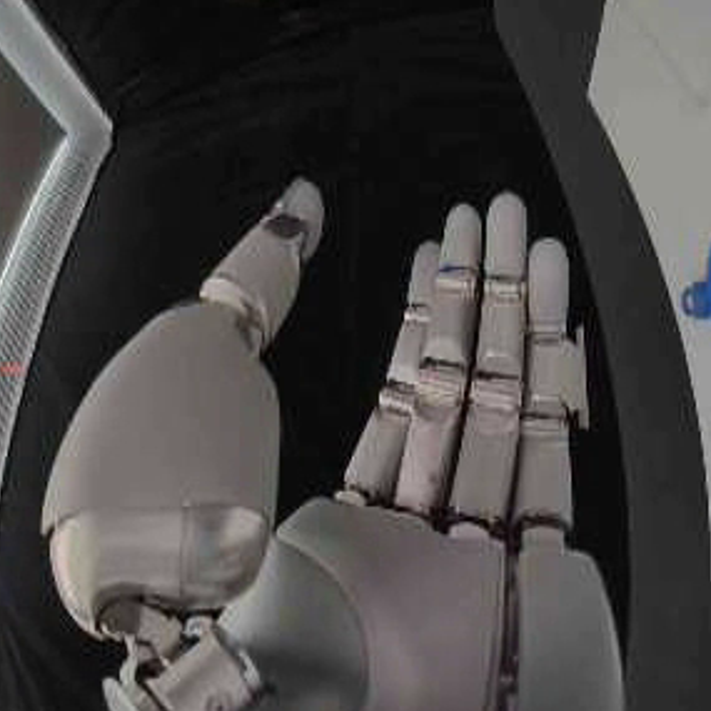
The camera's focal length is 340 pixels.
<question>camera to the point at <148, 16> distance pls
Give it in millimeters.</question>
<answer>849 mm</answer>
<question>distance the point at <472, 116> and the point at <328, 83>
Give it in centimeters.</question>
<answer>45.7 cm</answer>
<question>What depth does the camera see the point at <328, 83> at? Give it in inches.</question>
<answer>36.0 in</answer>
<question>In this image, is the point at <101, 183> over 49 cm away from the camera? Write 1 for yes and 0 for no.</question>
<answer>1</answer>
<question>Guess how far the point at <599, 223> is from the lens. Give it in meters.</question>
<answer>0.316 m</answer>
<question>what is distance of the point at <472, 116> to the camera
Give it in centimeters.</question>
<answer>76.7 cm</answer>
